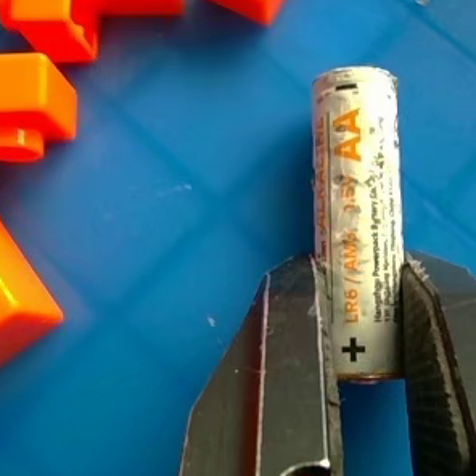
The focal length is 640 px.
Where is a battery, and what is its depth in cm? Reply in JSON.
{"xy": [357, 208], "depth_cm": 9.3}
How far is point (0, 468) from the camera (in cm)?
9.9
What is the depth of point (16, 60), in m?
0.10
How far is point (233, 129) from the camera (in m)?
0.12
